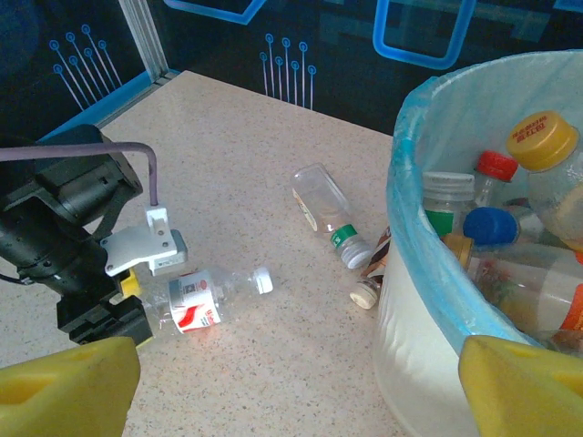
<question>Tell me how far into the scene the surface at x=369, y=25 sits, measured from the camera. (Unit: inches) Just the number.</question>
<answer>21.5</answer>
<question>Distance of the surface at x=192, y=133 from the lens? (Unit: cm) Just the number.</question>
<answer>69.6</answer>
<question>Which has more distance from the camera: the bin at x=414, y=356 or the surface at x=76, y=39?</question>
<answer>surface at x=76, y=39</answer>
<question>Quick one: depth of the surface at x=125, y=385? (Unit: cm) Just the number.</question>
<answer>8.7</answer>
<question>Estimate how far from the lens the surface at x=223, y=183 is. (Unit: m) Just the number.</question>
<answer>0.607</answer>
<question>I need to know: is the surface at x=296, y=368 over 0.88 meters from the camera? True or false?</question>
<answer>False</answer>
